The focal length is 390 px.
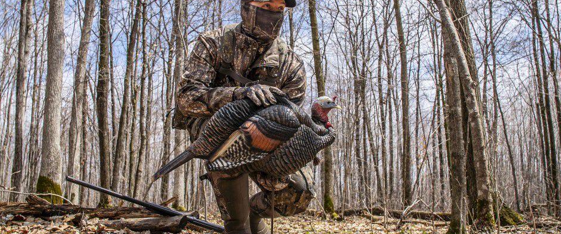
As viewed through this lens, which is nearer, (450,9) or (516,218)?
(450,9)

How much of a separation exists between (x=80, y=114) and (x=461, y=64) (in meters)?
8.52

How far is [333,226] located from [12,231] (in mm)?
5124

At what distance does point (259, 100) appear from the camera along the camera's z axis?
250cm

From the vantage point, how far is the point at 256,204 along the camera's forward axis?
124 inches

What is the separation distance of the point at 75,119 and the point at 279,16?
311 inches

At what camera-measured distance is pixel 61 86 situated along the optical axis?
7161 mm

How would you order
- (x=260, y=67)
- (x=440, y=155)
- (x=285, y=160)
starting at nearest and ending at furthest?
(x=285, y=160) < (x=260, y=67) < (x=440, y=155)

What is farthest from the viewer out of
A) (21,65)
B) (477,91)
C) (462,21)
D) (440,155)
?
(440,155)

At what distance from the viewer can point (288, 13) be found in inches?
457

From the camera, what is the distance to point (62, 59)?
7.12 meters

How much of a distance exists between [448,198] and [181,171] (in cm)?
1068

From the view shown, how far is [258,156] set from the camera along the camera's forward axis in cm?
240

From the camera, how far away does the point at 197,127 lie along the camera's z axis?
3.06 metres

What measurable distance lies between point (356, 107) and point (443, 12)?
5923 millimetres

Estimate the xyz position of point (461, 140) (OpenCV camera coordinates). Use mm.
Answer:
(1799, 232, 3700)

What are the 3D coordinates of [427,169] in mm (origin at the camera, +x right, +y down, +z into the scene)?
(5441, 1953, 13830)

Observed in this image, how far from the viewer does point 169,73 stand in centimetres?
1279

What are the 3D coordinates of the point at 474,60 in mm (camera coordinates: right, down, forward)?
(2263, -659, 4341)

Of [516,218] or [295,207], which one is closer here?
[295,207]

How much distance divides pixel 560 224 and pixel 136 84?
1153cm

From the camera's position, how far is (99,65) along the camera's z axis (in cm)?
936
